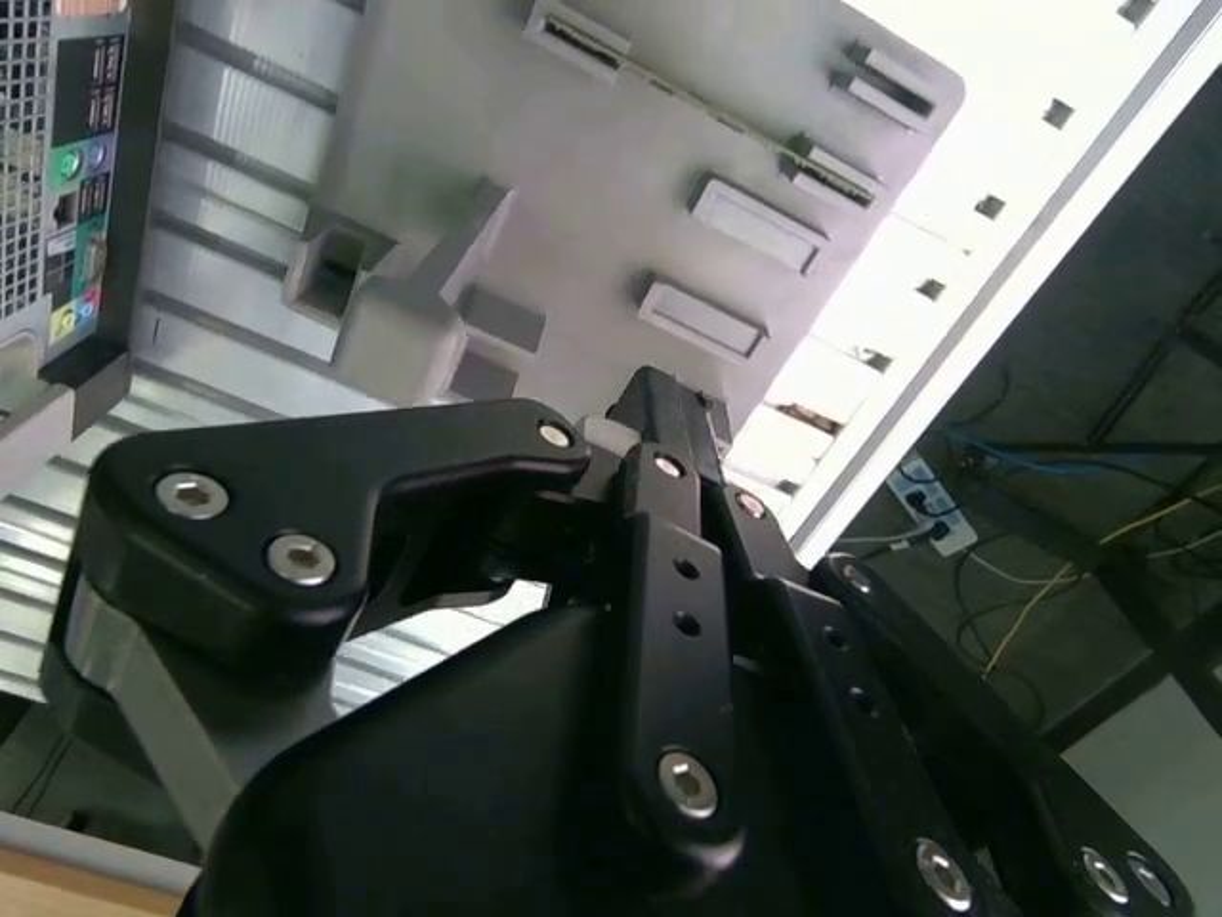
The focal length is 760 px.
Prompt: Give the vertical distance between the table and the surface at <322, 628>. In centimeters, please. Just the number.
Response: 27.1

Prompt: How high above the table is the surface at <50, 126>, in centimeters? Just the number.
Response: 5.5

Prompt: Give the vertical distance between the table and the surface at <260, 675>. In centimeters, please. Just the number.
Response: 27.3

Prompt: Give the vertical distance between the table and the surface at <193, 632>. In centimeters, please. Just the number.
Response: 27.2

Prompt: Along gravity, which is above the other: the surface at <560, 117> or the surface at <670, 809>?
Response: surface at <670, 809>

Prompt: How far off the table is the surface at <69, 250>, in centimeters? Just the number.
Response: 4.2

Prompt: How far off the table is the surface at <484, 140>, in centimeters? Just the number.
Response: 0.0

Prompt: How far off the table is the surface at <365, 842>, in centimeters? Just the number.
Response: 28.9

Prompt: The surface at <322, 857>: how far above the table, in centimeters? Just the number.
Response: 29.1

